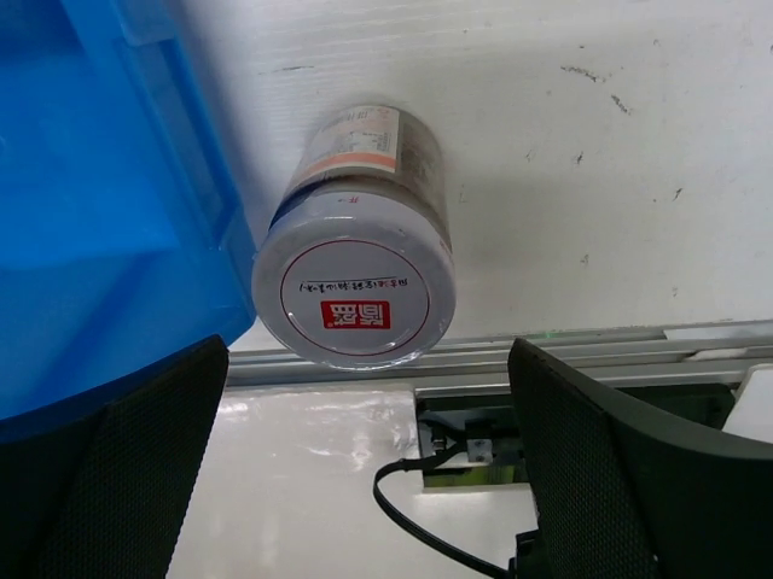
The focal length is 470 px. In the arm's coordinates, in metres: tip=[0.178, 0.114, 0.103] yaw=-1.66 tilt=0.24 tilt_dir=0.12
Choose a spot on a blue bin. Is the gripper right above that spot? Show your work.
Blue bin: pixel (127, 247)
Where the gripper would land: (367, 346)
Error right in the picture ≈ -0.134 m
Error up in the picture ≈ -0.025 m, ignoring height (the point only appears above the landing spot because of the viewpoint)
Picture right, in the arm's axes = (cos(yaw), sin(yaw)) = (cos(-1.66), sin(-1.66)) = (-0.089, -0.996)
Picture up, in the arm's axes = (-sin(yaw), cos(yaw)) = (0.996, -0.089)
Move = error right · picture right + error up · picture up = -0.134 · (-0.089, -0.996) + (-0.025) · (0.996, -0.089) = (-0.013, 0.136) m
New position = tip + move = (0.178, 0.114) + (-0.013, 0.136) = (0.165, 0.250) m
Distance to move = √((-0.013)² + 0.136²) = 0.137 m
Lined up (within 0.02 m)? 0.137 ≥ 0.02, so no
